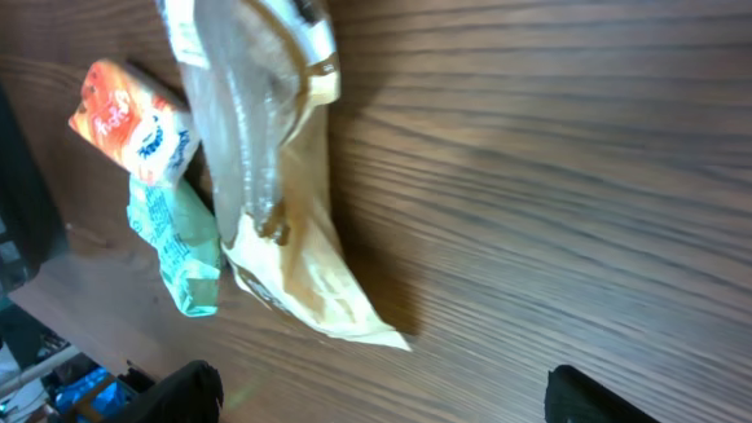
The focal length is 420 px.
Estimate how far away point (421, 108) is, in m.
0.177
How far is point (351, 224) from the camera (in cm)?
22.6
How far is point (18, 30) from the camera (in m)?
0.327
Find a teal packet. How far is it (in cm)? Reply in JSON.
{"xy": [170, 217], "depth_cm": 25.8}
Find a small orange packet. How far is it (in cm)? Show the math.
Location: (130, 118)
Edges: (83, 87), (189, 160)
Span in pixels = sqrt((189 - 83)**2 + (160 - 87)**2) = 129 px
Physical span ~ 8.0 cm
Distance = focal length * physical span / span in pixels = 420 * 8.0 / 129 = 26.0 cm
